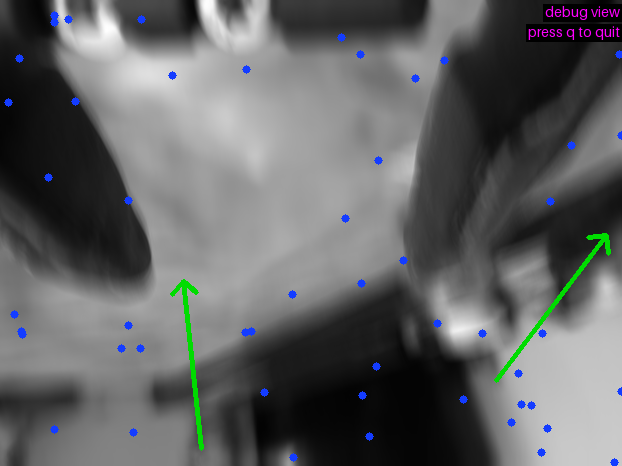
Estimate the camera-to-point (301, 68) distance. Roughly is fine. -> 196 mm
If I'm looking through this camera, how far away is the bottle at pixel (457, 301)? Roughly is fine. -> 253 mm
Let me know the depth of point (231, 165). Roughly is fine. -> 250 mm
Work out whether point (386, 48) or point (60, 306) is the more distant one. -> point (60, 306)
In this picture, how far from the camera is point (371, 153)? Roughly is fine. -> 267 mm
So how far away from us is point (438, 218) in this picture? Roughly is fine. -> 73 mm
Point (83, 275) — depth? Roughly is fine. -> 78 mm
